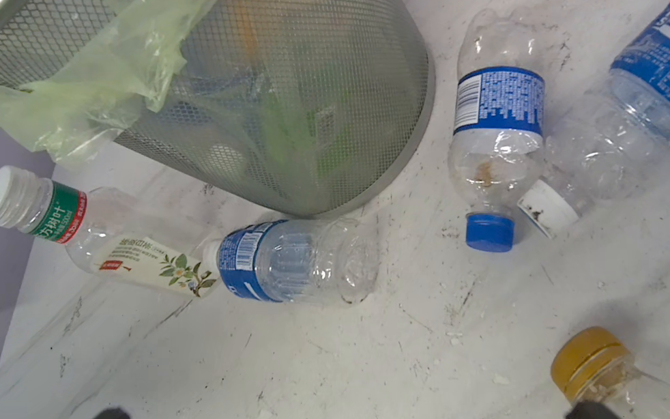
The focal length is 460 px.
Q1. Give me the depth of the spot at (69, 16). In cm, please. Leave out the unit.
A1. 17.8

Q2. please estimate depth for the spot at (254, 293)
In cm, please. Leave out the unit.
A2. 37.5

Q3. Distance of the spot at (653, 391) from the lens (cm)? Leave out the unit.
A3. 24.2

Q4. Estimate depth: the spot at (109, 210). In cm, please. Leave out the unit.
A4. 38.4

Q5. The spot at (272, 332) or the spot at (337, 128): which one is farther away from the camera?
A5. spot at (272, 332)

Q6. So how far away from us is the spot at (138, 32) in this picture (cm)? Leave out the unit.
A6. 18.7

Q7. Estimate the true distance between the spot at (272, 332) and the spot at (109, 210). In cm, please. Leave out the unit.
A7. 16.7

